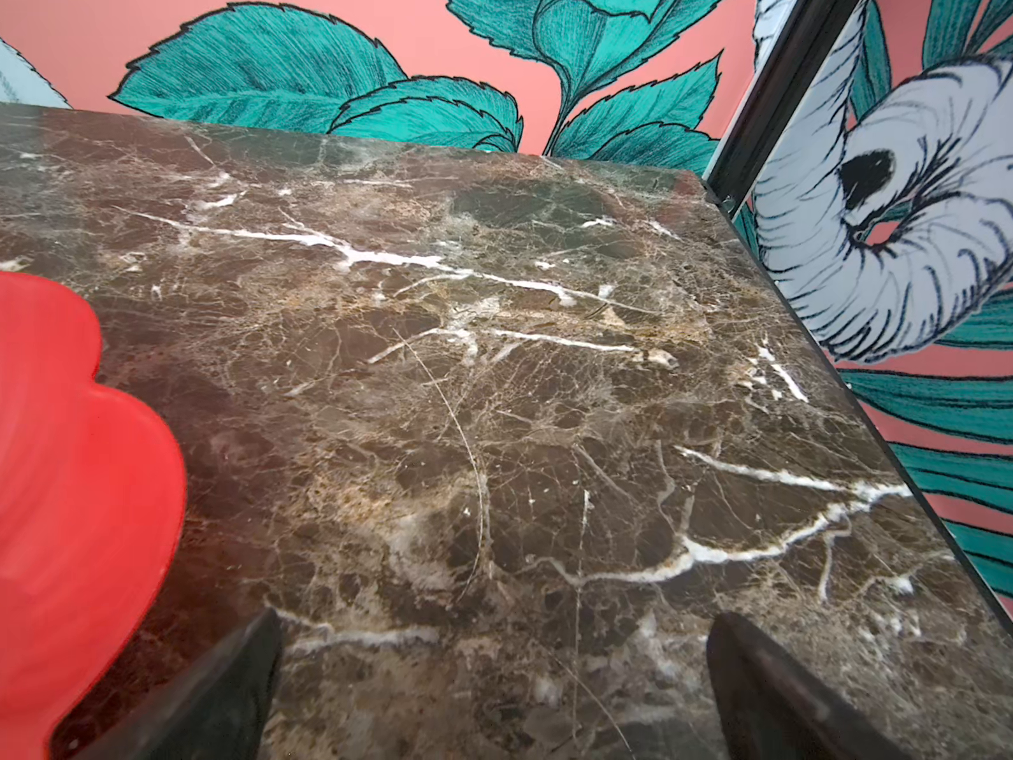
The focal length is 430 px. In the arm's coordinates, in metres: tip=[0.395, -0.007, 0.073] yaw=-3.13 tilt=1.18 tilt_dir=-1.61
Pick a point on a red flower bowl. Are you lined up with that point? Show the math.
Red flower bowl: at (35, 474)
Spot straight below the gripper: (466, 685)
Offset right in the image ~ -0.150 m
Offset up in the image ~ 0.054 m
Image right, in the arm's axes = (cos(yaw), sin(yaw)) = (cos(-3.13), sin(-3.13)) = (-1.000, -0.012)
Image up, in the arm's axes = (-sin(yaw), cos(yaw)) = (0.012, -1.000)
Move = offset right * image right + offset up * image up = -0.150 * (-1.000, -0.012) + 0.054 * (0.012, -1.000) = (0.151, -0.052) m
New position = tip + move = (0.395, -0.007) + (0.151, -0.052) = (0.546, -0.059) m
Distance to move = sqrt(0.151**2 + (-0.052)**2) = 0.160 m
Lined up (within 0.02 m)? 0.160 >= 0.02, so no
